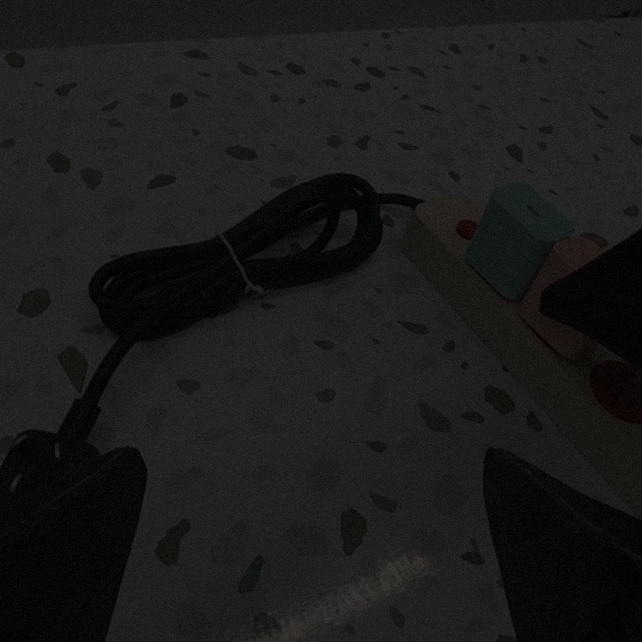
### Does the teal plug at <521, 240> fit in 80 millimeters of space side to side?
yes

